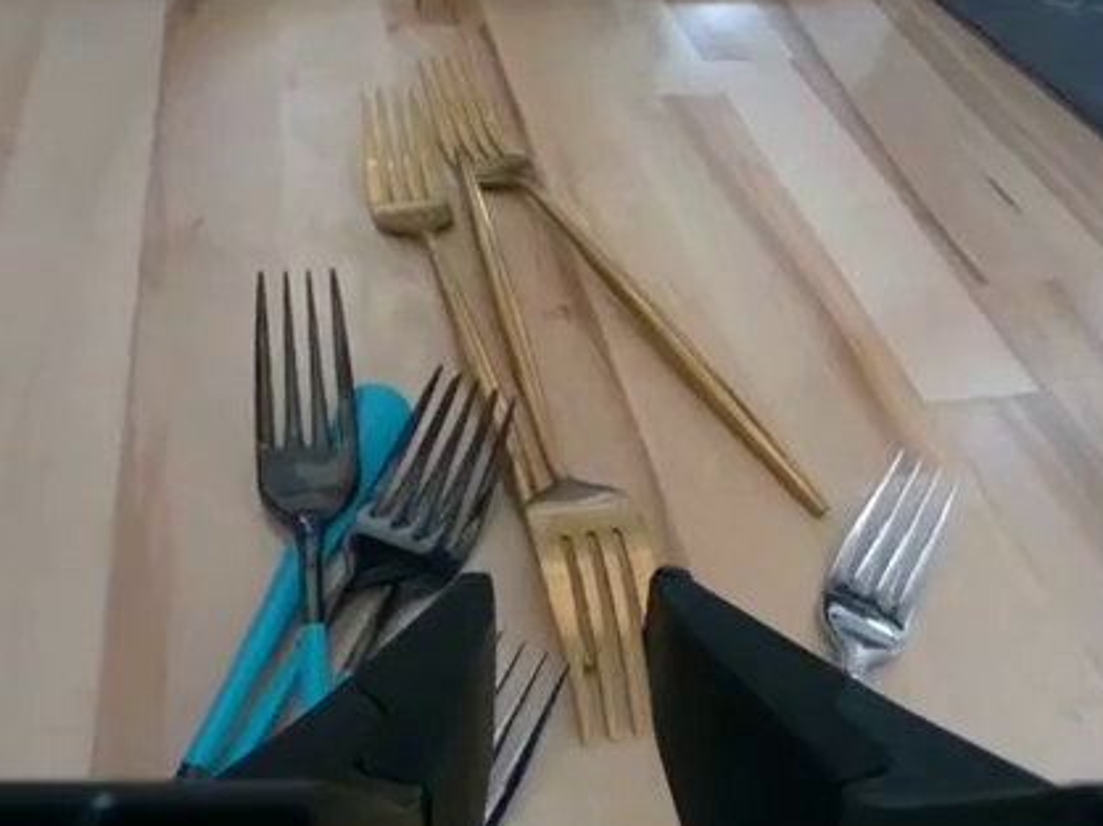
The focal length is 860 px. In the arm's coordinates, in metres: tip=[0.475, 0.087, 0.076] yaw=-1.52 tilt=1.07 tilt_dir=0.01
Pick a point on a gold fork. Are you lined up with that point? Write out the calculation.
Gold fork: at (581, 571)
Spot straight below the gripper: (520, 815)
Error right in the image ≈ 0.013 m
Error up in the image ≈ 0.049 m
Image right, in the arm's axes = (cos(yaw), sin(yaw)) = (cos(-1.52), sin(-1.52)) = (0.051, -0.999)
Image up, in the arm's axes = (-sin(yaw), cos(yaw)) = (0.999, 0.051)
Move = error right × image right + error up × image up = 0.013 × (0.051, -0.999) + 0.049 × (0.999, 0.051) = (0.050, -0.010) m
Target = tip + move = (0.475, 0.087) + (0.050, -0.010) = (0.525, 0.077) m
Distance to move = √(0.050² + (-0.010)²) = 0.051 m
Lined up (within 0.02 m)? 0.051 ≥ 0.02, so no
